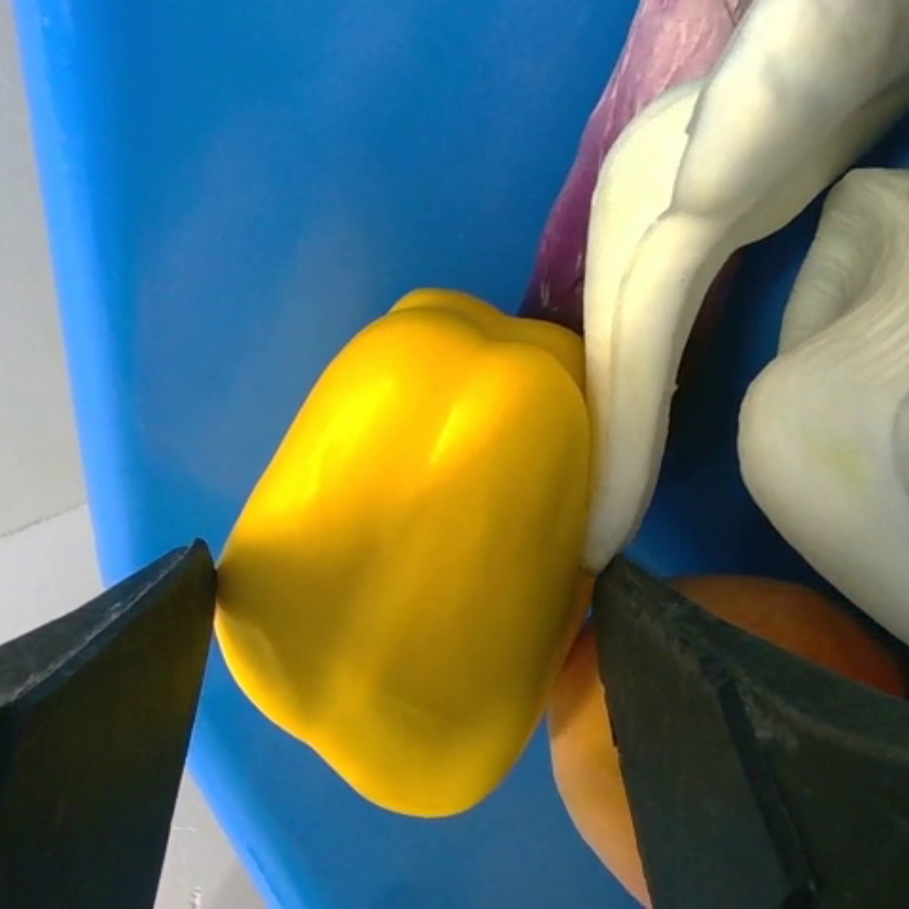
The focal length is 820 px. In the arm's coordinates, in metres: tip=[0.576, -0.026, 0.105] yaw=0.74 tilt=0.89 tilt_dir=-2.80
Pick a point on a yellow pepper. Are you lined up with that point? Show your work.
Yellow pepper: pixel (396, 567)
Where the gripper would land, going straight down: (402, 565)
Gap right in the image ≈ 0.018 m
Gap up in the image ≈ 0.019 m
Image right, in the arm's axes = (cos(yaw), sin(yaw)) = (cos(0.74), sin(0.74)) = (0.738, 0.674)
Image up, in the arm's axes = (-sin(yaw), cos(yaw)) = (-0.674, 0.738)
Move = gap right × image right + gap up × image up = 0.018 × (0.738, 0.674) + 0.019 × (-0.674, 0.738) = (0.000, 0.026) m
New position = tip + move = (0.576, -0.026) + (0.000, 0.026) = (0.576, 0.000) m
Distance to move = √(0.000² + 0.026²) = 0.026 m
Lined up (within 0.02 m)? 0.026 ≥ 0.02, so no
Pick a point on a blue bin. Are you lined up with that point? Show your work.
Blue bin: pixel (307, 152)
Where the gripper would land, going straight down: (402, 565)
Gap right in the image ≈ -0.026 m
Gap up in the image ≈ 0.067 m
Image right, in the arm's axes = (cos(yaw), sin(yaw)) = (cos(0.74), sin(0.74)) = (0.738, 0.674)
Image up, in the arm's axes = (-sin(yaw), cos(yaw)) = (-0.674, 0.738)
Move = gap right × image right + gap up × image up = -0.026 × (0.738, 0.674) + 0.067 × (-0.674, 0.738) = (-0.064, 0.032) m
New position = tip + move = (0.576, -0.026) + (-0.064, 0.032) = (0.512, 0.006) m
Distance to move = √((-0.064)² + 0.032²) = 0.072 m
Lined up (within 0.02 m)? 0.072 ≥ 0.02, so no
